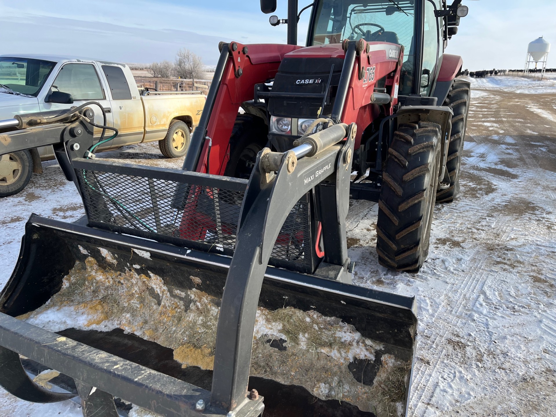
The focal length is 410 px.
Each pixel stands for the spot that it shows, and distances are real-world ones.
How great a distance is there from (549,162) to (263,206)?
8.72m

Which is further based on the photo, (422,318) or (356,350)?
(422,318)

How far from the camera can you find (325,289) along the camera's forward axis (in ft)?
7.23

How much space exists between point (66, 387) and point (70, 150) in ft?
5.21

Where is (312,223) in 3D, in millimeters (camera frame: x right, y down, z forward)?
(197, 86, 2375)

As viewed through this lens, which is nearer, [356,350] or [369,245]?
[356,350]

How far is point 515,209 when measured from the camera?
214 inches

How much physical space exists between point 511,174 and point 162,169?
693 cm

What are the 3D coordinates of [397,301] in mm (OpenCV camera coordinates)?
(574, 446, 1980)

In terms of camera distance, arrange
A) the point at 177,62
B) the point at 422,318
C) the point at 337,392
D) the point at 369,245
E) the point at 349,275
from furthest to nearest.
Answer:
1. the point at 177,62
2. the point at 369,245
3. the point at 422,318
4. the point at 349,275
5. the point at 337,392

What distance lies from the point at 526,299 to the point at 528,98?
25.3m

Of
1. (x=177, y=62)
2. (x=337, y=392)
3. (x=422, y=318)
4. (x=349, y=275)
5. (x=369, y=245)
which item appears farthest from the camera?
(x=177, y=62)

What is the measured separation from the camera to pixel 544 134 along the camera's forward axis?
1163 cm

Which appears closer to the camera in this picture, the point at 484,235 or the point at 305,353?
the point at 305,353

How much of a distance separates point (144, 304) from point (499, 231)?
3.97 meters

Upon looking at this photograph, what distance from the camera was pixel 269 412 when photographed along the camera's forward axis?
2143mm

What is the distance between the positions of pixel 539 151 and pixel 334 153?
362 inches

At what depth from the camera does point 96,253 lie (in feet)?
9.70

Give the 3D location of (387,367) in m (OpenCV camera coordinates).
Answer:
(0.57, 0.82, 2.15)

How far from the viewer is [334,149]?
6.77 feet

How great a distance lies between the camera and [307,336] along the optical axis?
238 centimetres

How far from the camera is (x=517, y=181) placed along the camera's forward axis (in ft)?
22.5

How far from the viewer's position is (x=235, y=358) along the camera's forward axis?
137cm
